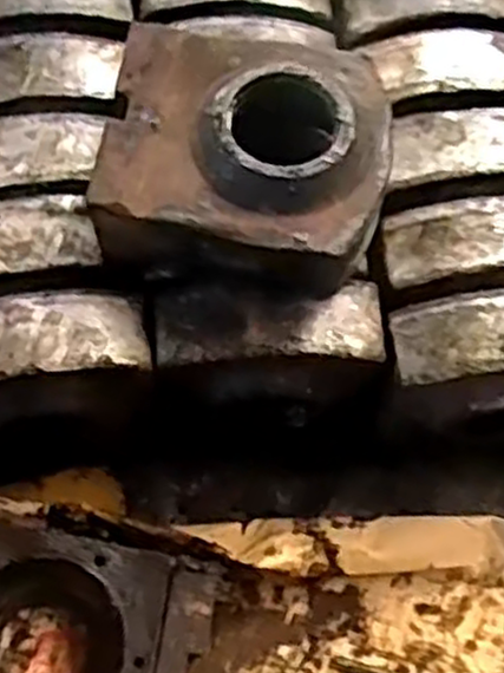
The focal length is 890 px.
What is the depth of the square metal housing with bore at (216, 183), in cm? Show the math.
Endpoints: (100, 139), (388, 183)
Real size ≈ 20.3 cm
Size in pixels = √((388 − 100)² + (183 − 139)²) = 291 px
Depth = focal length × real size ÷ size in pixels = 890 × 20.3 ÷ 291 = 62.1 cm
